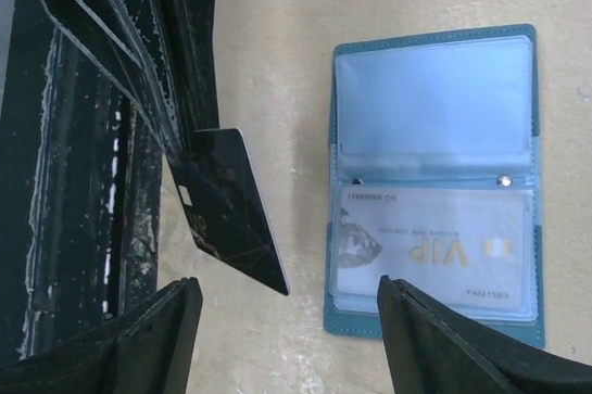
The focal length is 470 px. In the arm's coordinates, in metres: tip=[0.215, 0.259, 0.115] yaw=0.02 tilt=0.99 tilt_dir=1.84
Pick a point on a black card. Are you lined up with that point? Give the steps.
Black card: pixel (214, 180)
Spot straight below the gripper: (358, 295)
Gap right in the picture: about -0.023 m
Gap up in the picture: about 0.039 m
Picture right, in the arm's axes = (cos(yaw), sin(yaw)) = (cos(0.02), sin(0.02)) = (1.000, 0.020)
Picture up, in the arm's axes = (-sin(yaw), cos(yaw)) = (-0.020, 1.000)
Move = gap right * picture right + gap up * picture up = -0.023 * (1.000, 0.020) + 0.039 * (-0.020, 1.000) = (-0.024, 0.039) m
Target = tip + move = (0.215, 0.259) + (-0.024, 0.039) = (0.191, 0.298) m
Length of the move = sqrt((-0.024)^2 + 0.039^2) = 0.046 m
Lined up (within 0.02 m)? 0.046 >= 0.02, so no
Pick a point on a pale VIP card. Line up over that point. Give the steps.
Pale VIP card: pixel (438, 238)
Spot straight below the gripper: (358, 295)
Gap right in the picture: about 0.041 m
Gap up in the picture: about 0.027 m
Picture right, in the arm's axes = (cos(yaw), sin(yaw)) = (cos(0.02), sin(0.02)) = (1.000, 0.020)
Picture up, in the arm's axes = (-sin(yaw), cos(yaw)) = (-0.020, 1.000)
Move = gap right * picture right + gap up * picture up = 0.041 * (1.000, 0.020) + 0.027 * (-0.020, 1.000) = (0.040, 0.028) m
Target = tip + move = (0.215, 0.259) + (0.040, 0.028) = (0.255, 0.287) m
Length of the move = sqrt(0.040^2 + 0.028^2) = 0.049 m
Lined up to begin with (within 0.02 m)? 0.049 >= 0.02, so no
